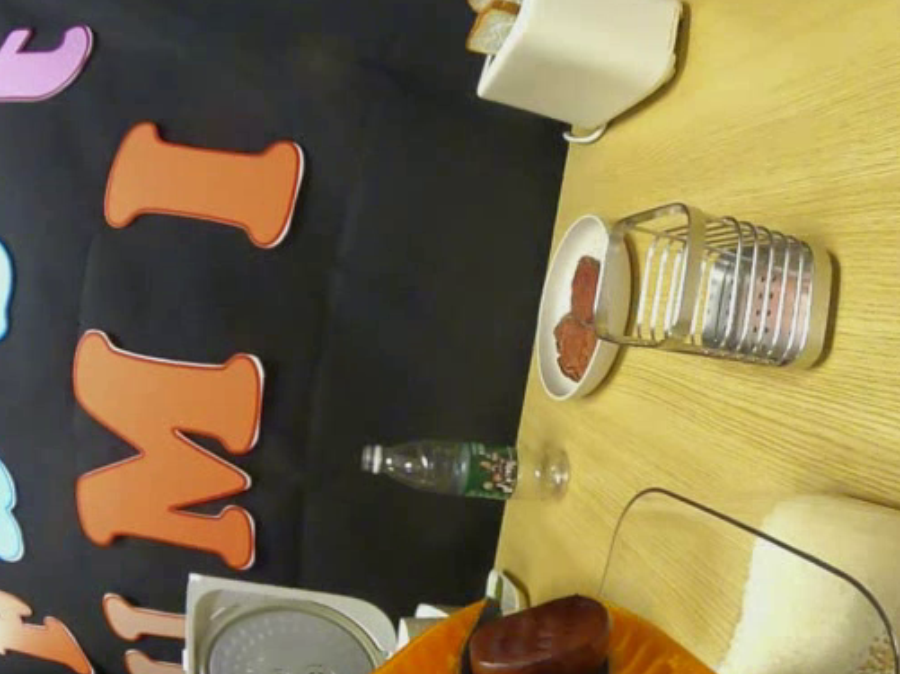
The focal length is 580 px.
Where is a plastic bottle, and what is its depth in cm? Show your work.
Pixel: (487, 471)
Endpoints: (361, 459), (567, 478)
Apparent size = sqrt((567 - 361)^2 + (478 - 459)^2) = 207 px
Physical size: about 22.2 cm
Depth = focal length * physical size / apparent size = 580 * 22.2 / 207 = 62.2 cm
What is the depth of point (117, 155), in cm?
65.0
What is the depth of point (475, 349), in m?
0.838
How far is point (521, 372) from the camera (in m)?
0.861
